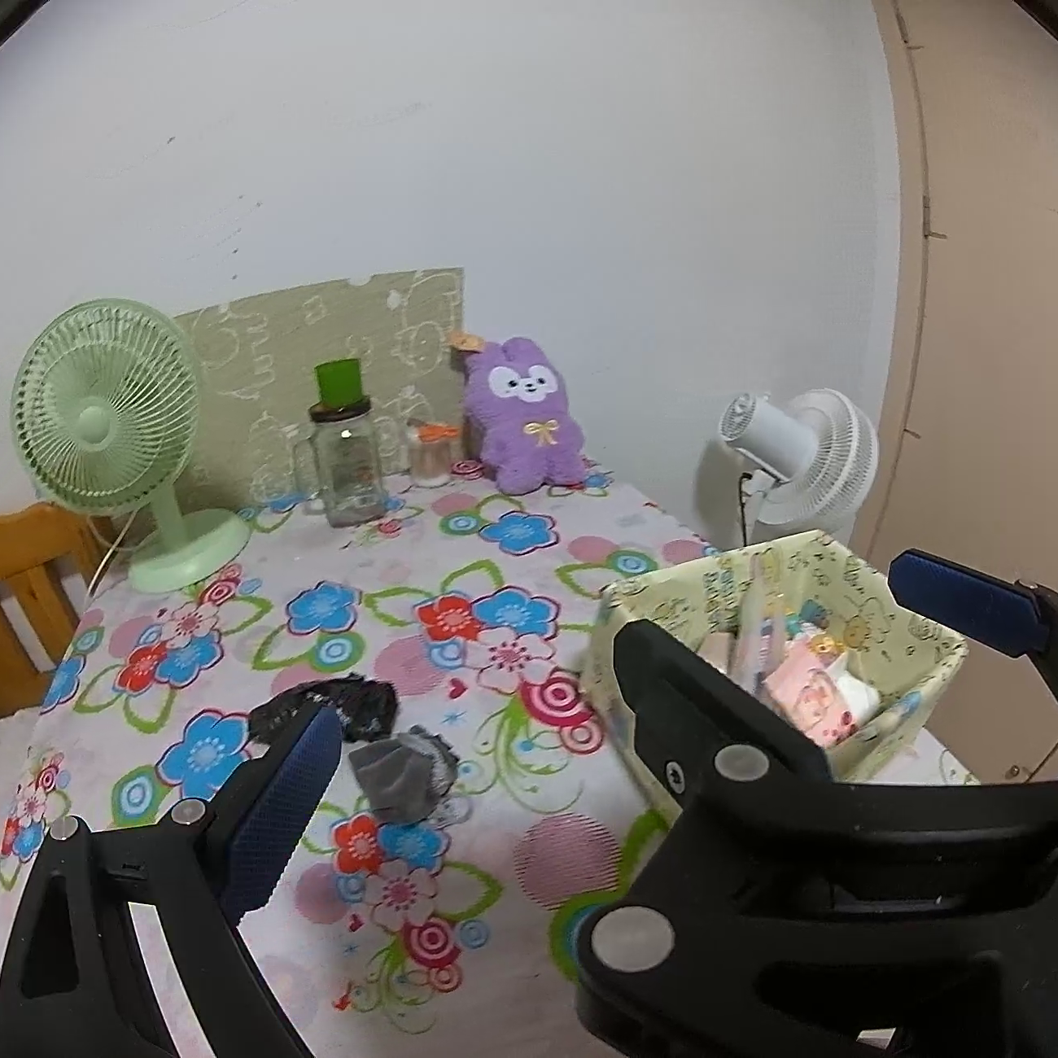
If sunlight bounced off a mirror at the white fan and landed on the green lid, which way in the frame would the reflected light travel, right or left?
left
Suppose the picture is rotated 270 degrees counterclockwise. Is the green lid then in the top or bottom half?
top
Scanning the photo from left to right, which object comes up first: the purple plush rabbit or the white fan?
the purple plush rabbit
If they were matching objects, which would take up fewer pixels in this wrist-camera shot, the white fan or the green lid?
the white fan
